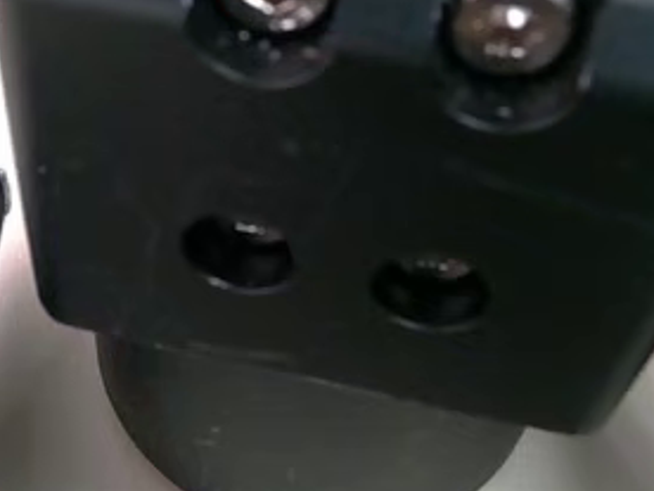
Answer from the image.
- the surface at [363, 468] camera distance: 9 cm
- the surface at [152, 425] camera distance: 9 cm
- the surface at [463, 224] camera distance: 5 cm
